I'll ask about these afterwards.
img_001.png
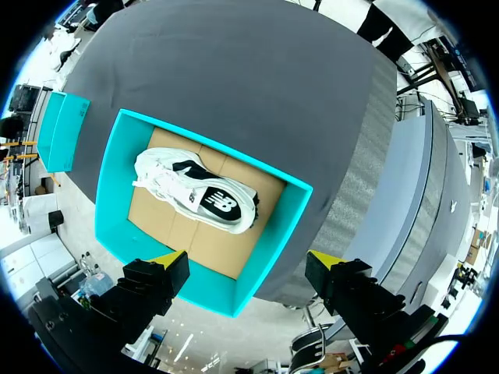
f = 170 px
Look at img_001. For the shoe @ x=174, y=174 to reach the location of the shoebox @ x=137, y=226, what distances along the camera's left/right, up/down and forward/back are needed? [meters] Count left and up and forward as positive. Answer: 0.184, -0.128, 0.116
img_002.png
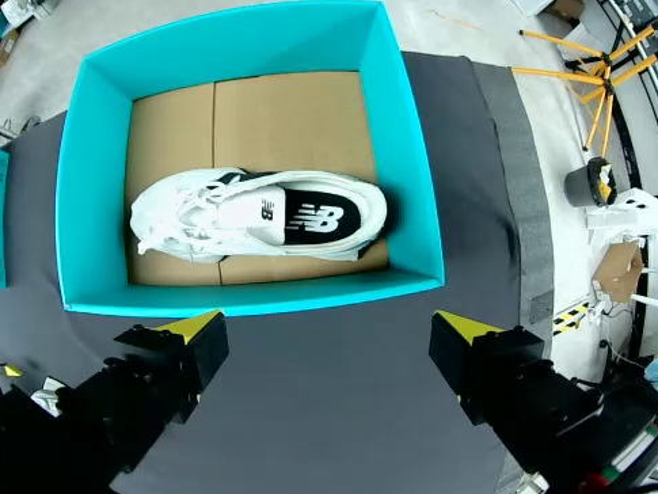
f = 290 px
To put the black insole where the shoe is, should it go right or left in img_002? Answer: left
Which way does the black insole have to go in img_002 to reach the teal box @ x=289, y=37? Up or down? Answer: up
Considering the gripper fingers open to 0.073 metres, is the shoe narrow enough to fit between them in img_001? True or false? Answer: false
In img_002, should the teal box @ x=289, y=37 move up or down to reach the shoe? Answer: down
